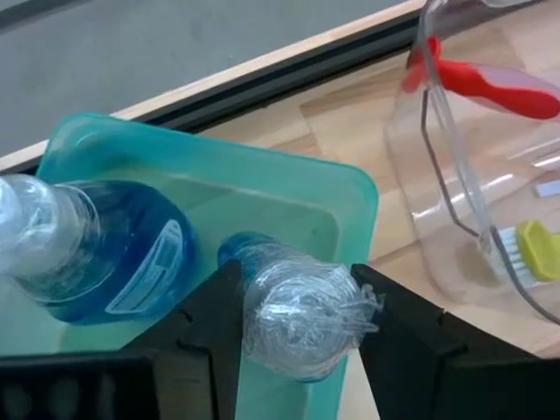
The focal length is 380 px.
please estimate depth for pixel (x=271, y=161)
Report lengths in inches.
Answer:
9.5
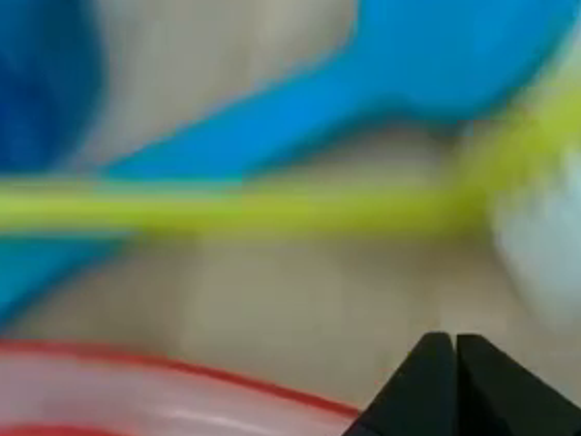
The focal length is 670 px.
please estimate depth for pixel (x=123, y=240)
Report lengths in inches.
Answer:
5.1
